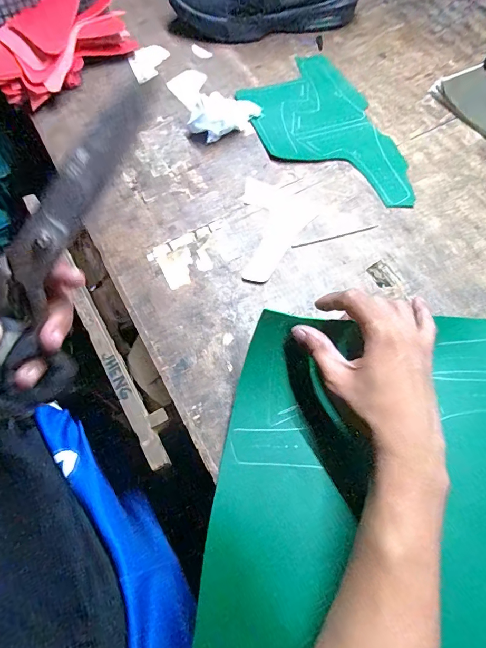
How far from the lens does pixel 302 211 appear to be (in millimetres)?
450

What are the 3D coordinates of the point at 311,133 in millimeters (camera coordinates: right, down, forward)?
(91, -254, 502)

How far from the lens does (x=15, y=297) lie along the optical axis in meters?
0.239

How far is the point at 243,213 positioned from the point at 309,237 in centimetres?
8.6

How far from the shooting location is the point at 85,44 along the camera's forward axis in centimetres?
54.2

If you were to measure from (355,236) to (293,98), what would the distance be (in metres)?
0.245

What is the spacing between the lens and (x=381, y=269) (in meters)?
0.416

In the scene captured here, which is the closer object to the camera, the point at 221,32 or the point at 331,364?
the point at 331,364

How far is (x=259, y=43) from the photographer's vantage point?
1.904ft

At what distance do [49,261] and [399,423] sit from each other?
0.853ft

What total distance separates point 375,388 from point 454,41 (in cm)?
59.7

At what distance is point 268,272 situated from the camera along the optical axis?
414 mm

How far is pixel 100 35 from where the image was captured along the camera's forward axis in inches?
21.51

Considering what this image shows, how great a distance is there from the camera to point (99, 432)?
0.473 m

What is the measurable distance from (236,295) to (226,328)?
0.039 metres

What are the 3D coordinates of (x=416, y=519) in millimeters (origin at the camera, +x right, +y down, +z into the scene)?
(114, 129, 249)

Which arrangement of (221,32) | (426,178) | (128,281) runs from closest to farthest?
1. (128,281)
2. (426,178)
3. (221,32)

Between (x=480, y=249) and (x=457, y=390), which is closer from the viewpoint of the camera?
(x=457, y=390)

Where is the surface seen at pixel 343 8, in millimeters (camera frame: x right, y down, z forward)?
(151, -473, 564)

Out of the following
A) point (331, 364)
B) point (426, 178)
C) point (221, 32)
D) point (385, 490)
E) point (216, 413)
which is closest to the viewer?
point (385, 490)

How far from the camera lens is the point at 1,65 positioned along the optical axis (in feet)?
1.607

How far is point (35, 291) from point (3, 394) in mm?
73

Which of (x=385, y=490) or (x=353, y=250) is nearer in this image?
(x=385, y=490)
